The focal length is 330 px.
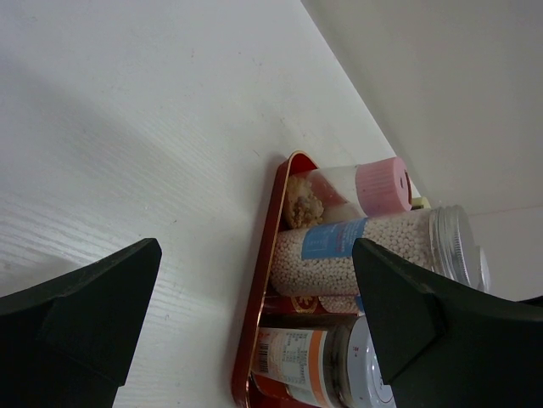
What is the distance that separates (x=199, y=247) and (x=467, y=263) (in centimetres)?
17.4

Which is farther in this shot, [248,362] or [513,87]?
[513,87]

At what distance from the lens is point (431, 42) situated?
0.483m

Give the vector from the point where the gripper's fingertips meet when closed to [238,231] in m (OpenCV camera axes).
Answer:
(-0.017, 0.002, 0.120)

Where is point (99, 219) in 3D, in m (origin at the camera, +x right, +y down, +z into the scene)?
(-0.091, 0.006, 0.182)

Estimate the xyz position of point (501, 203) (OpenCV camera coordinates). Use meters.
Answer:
(0.574, -0.013, 0.794)

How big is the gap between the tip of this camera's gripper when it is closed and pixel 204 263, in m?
0.097

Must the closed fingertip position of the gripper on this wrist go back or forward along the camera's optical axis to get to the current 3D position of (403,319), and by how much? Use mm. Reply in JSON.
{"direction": "back", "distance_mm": 58}

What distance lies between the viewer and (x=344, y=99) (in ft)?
1.675

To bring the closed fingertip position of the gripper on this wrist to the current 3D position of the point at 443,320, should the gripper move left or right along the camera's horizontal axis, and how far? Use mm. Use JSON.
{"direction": "right", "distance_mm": 42}

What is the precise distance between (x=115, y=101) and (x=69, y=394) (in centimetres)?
16.8

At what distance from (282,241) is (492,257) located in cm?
76.7

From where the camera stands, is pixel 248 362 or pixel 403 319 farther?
pixel 248 362

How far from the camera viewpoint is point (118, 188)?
0.194m

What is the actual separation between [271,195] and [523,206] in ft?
2.562

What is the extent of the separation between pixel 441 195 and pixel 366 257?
2.620ft

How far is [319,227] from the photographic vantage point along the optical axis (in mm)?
273

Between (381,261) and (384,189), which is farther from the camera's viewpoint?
(384,189)

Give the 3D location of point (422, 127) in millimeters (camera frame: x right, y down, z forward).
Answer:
(304, -158, 636)

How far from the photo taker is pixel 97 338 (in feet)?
0.327

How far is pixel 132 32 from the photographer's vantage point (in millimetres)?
221

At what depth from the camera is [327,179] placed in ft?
0.999

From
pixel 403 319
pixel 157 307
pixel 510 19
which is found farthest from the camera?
pixel 510 19

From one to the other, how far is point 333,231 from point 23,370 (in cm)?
21.4

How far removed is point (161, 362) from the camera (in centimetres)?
19.6

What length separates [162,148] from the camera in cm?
22.4

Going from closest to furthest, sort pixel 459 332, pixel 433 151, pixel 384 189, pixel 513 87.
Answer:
1. pixel 459 332
2. pixel 384 189
3. pixel 513 87
4. pixel 433 151
